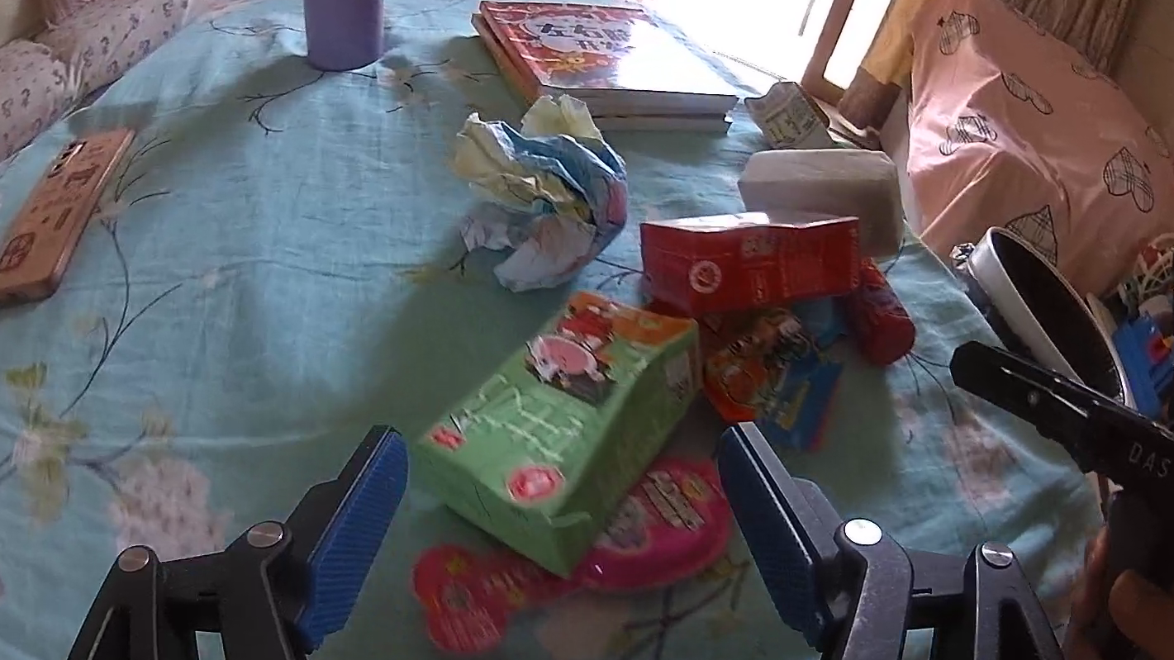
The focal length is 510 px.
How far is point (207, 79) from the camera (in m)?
0.293
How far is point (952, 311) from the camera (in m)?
0.254
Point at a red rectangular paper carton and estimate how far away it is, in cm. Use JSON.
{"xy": [749, 260], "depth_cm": 17.8}
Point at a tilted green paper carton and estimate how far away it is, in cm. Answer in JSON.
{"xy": [563, 425], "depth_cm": 13.3}
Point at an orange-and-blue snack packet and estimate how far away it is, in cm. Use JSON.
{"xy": [769, 383], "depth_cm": 17.8}
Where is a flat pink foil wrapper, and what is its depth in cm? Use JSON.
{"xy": [638, 544], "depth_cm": 13.5}
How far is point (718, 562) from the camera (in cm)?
14.5
